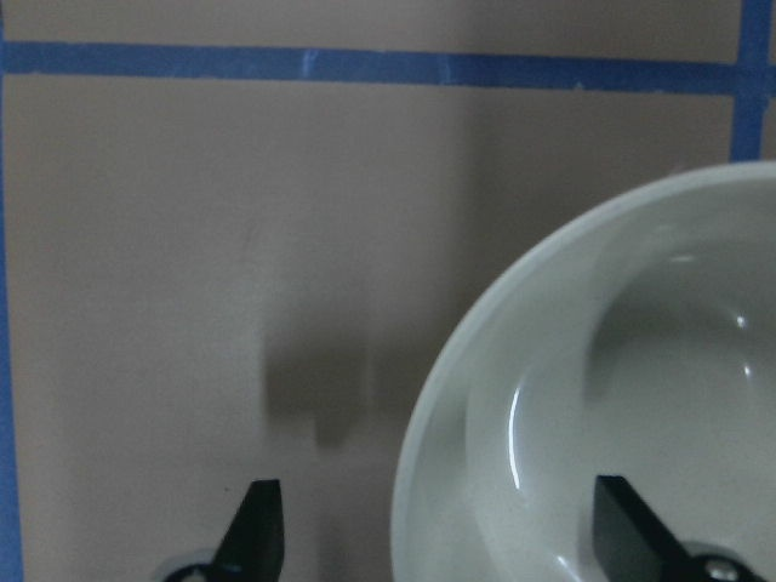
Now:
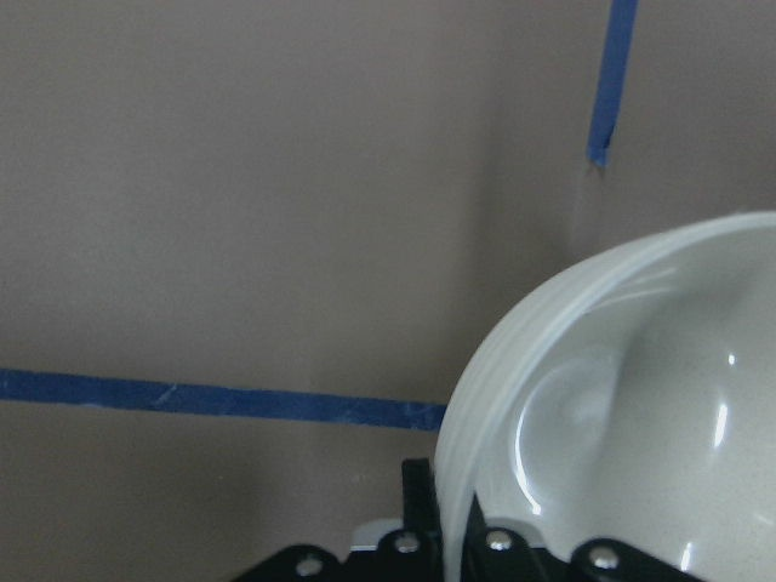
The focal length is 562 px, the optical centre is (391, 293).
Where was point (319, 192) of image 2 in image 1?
out of view
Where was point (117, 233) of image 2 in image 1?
out of view
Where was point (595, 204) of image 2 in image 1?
out of view
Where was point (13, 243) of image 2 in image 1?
out of view
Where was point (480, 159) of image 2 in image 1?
out of view
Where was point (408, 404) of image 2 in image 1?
out of view
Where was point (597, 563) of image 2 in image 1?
on the gripper
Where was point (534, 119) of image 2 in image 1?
out of view
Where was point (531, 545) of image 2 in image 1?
on the gripper
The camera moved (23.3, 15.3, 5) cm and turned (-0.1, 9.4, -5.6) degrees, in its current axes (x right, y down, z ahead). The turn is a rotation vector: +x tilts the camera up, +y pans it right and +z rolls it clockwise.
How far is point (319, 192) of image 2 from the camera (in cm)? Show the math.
In image 1: out of view, so can't triangulate
Depth ≈ 18.6 cm
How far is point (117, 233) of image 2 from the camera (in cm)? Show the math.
In image 1: out of view, so can't triangulate
Depth ≈ 17.7 cm
